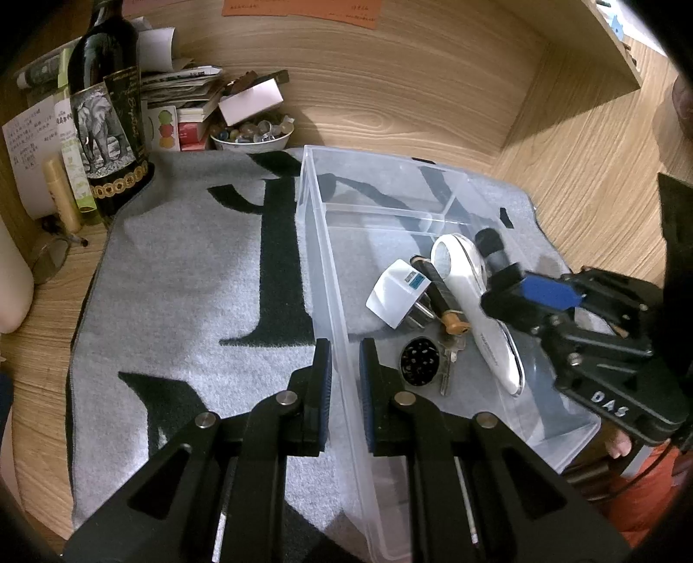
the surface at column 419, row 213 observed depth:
266 mm
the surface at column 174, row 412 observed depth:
120 mm
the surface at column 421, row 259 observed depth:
225 mm
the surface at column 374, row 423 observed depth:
70 mm
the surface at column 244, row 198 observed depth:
246 mm
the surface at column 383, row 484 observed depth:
123 mm
